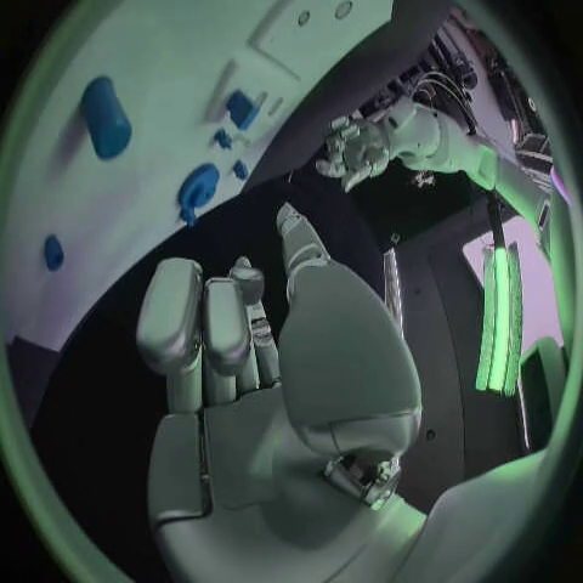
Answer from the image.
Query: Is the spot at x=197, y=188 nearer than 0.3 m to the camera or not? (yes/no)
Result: Yes.
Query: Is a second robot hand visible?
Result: Yes, near the top right.
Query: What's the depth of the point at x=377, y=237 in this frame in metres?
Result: About 2.51 m.
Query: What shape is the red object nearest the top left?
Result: The object nearest the top left is blue, not red, and it looks like a cylinder.
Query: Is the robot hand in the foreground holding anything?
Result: No, the hand in the foreground is empty.
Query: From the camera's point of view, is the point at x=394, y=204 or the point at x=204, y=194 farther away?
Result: The point at x=394, y=204.
